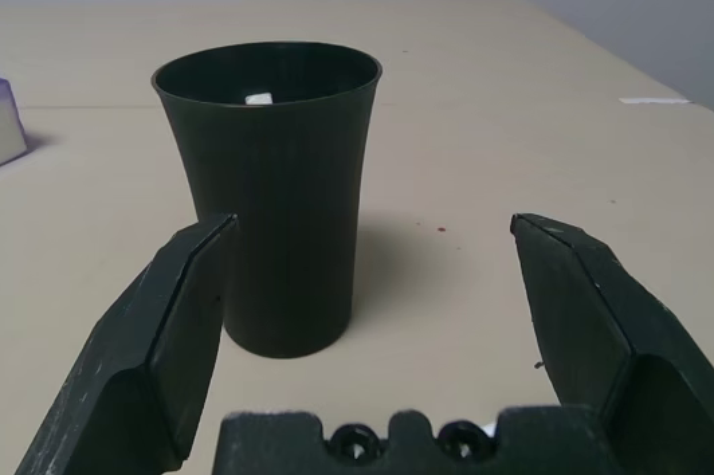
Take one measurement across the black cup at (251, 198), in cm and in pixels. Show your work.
True size ≈ 12.7 cm
Edge pixels: (234, 338), (271, 43)
Size in pixels = √((271 − 234)² + (338 − 43)²) = 297 px
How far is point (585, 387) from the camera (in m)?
0.089
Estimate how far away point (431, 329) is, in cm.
23.2
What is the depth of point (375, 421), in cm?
19.1
